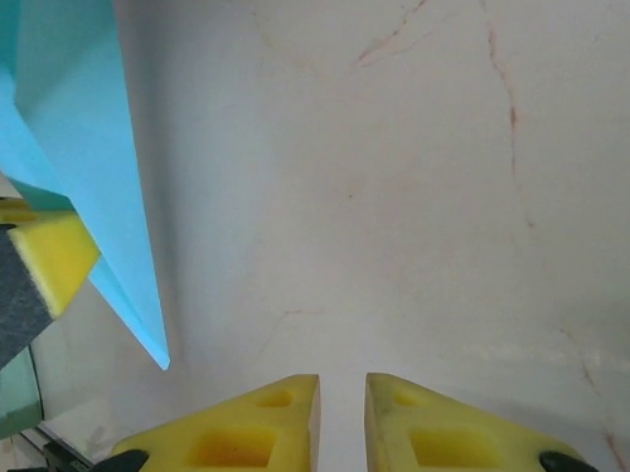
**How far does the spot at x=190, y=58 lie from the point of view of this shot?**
0.181 m

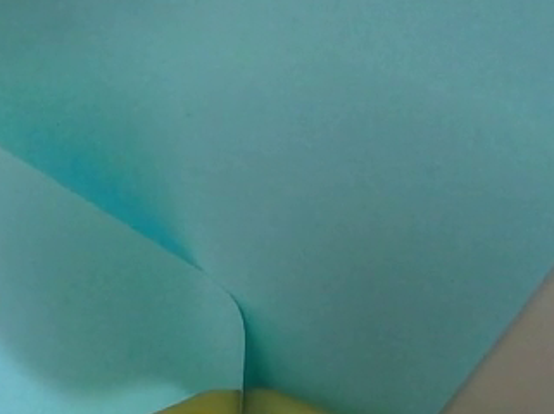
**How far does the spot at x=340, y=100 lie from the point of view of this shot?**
0.083 m

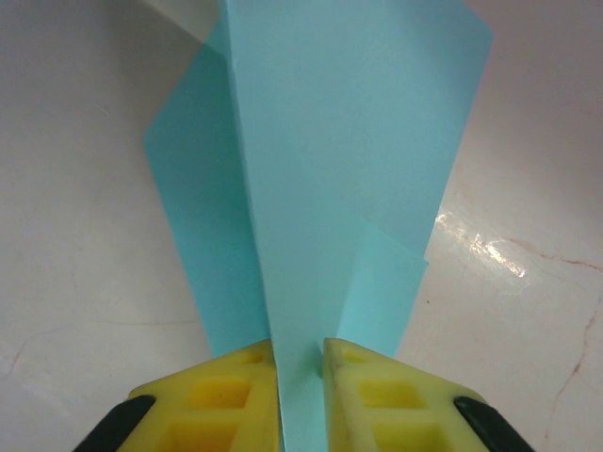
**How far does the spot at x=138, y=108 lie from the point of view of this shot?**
0.121 m

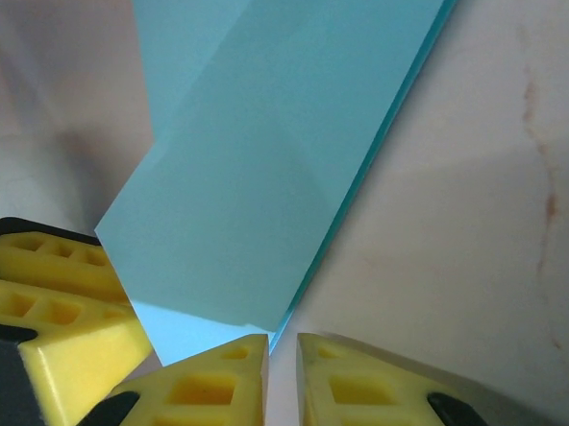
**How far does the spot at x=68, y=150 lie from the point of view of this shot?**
0.170 m

